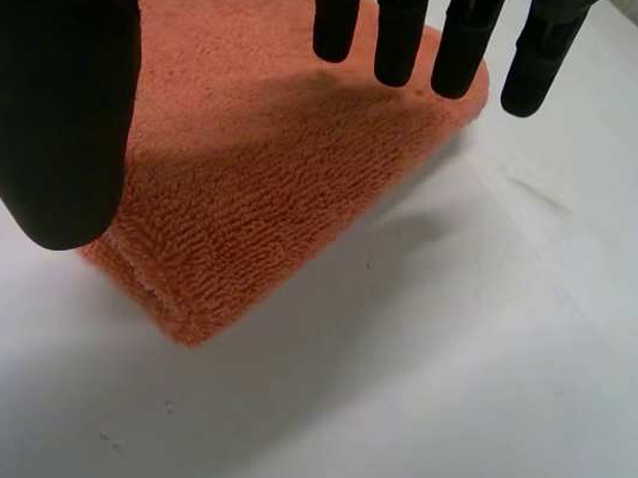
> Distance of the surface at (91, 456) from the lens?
About 0.124 metres.
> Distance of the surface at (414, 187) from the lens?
About 0.222 metres.
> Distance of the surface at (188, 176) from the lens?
About 0.158 metres.
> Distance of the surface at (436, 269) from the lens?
About 0.198 metres.
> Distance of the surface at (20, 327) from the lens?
About 0.133 metres.
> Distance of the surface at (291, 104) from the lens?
About 0.194 metres.
